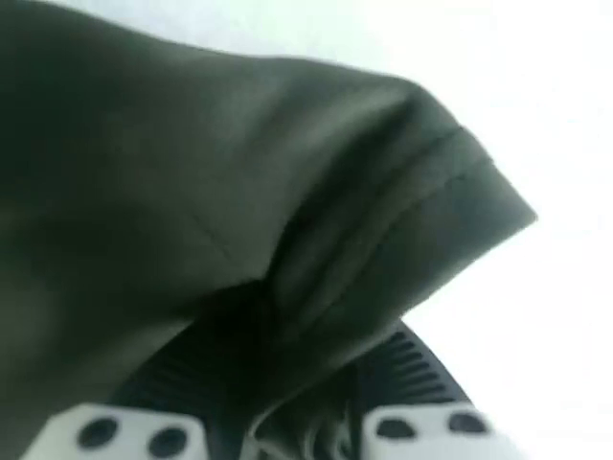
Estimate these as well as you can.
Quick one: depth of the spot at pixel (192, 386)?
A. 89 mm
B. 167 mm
A
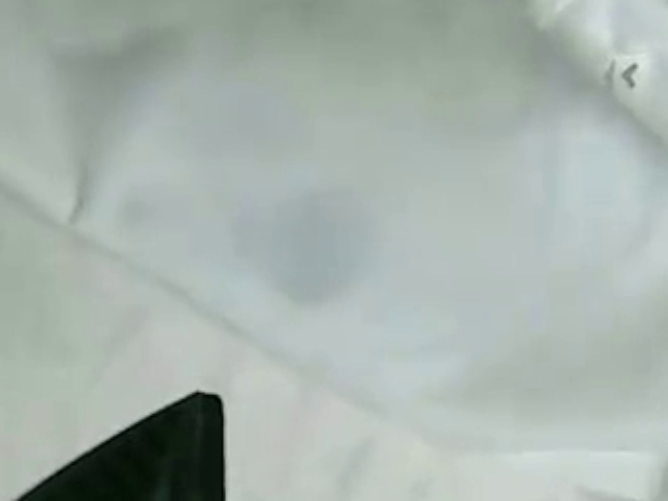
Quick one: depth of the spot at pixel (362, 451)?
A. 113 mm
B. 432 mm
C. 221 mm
C
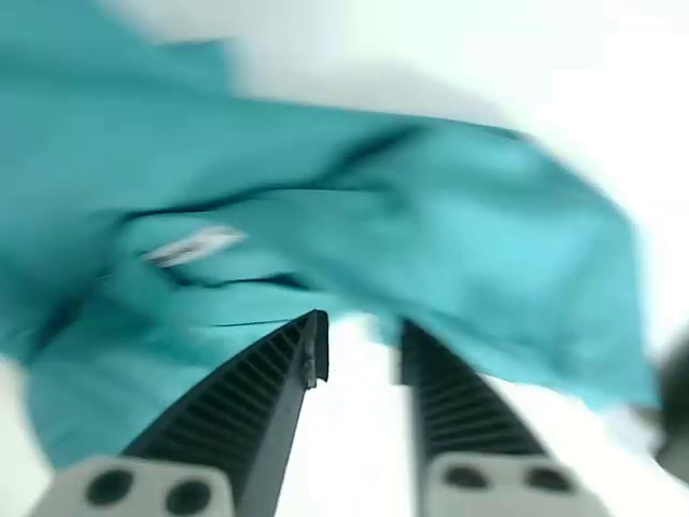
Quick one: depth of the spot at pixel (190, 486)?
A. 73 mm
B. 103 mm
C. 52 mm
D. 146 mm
A
